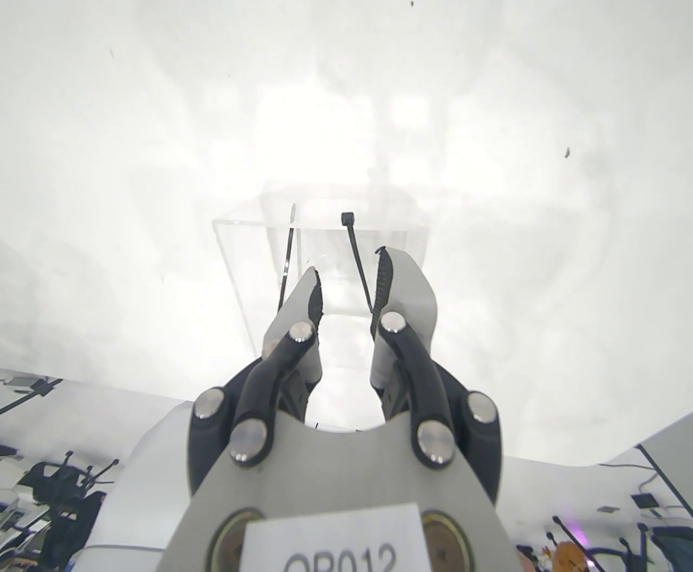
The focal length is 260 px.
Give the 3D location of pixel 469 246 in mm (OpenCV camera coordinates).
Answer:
(70, -15, 144)

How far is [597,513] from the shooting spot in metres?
1.84

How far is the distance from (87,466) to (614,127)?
5.36 m

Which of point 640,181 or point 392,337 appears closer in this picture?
point 392,337

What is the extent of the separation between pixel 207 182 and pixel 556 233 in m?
0.20

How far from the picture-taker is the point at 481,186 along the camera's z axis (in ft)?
0.41

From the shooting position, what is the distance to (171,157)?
0.13m

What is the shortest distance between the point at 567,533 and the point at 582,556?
0.15 m

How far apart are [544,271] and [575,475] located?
236.7cm

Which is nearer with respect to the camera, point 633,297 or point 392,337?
point 392,337

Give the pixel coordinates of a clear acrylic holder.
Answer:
(238,259)

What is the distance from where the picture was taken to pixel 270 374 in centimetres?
6.8

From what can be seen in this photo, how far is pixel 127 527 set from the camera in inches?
13.24

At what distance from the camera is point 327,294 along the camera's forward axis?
173mm

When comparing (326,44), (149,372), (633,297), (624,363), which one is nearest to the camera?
(326,44)

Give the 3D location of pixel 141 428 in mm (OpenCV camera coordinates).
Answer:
(-1945, 1439, 2209)

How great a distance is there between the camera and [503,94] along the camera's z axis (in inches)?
4.10

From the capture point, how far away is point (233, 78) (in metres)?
0.11
